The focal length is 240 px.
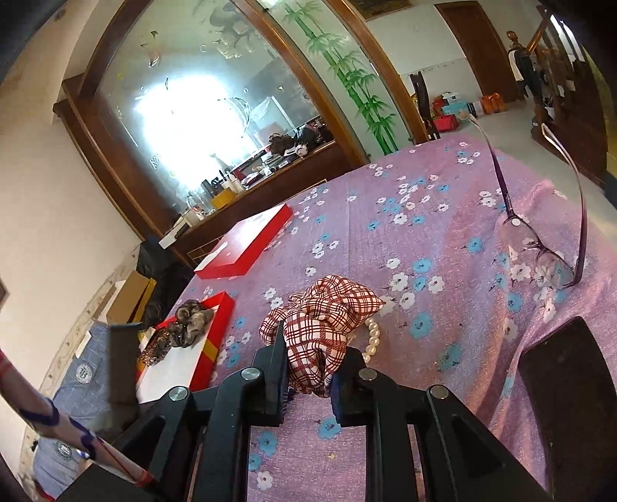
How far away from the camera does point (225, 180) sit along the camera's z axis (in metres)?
1.006

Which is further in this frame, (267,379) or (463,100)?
(463,100)

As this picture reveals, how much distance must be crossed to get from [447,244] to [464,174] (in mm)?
193

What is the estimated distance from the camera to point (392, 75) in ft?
1.668

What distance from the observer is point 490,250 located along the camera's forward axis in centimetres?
19.9

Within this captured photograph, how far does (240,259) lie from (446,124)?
3495mm

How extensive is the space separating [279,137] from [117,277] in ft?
5.008

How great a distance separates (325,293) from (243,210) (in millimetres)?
904

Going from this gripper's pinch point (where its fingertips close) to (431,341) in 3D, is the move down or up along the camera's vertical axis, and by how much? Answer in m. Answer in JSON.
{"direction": "down", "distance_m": 0.028}

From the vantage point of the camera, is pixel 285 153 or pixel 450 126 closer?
pixel 285 153

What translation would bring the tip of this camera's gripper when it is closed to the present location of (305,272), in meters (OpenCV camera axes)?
(0.000, -0.027, 0.248)

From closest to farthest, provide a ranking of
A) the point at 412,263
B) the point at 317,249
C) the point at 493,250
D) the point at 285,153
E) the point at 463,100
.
the point at 493,250 < the point at 412,263 < the point at 317,249 < the point at 285,153 < the point at 463,100

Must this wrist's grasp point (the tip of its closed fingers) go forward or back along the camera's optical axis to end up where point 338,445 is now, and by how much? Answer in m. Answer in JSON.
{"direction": "forward", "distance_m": 0.022}

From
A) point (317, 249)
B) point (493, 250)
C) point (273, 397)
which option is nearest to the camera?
point (273, 397)

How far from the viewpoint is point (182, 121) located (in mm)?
948

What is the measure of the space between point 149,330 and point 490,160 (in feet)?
4.523

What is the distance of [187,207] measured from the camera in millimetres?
1304

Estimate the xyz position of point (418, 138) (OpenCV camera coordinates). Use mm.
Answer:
(376, -422, 629)

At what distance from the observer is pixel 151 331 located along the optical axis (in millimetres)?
958

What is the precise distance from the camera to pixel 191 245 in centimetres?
123.6

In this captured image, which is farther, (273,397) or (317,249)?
(317,249)

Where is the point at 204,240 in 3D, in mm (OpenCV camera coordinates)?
(-520, -137, 1149)

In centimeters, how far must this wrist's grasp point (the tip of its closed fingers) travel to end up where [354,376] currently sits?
5.3

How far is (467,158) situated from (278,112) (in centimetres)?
75.5

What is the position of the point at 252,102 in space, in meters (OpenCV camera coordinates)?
(-0.218, -0.689, 0.804)

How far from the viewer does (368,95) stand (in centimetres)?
68.1

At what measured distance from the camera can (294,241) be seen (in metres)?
0.490
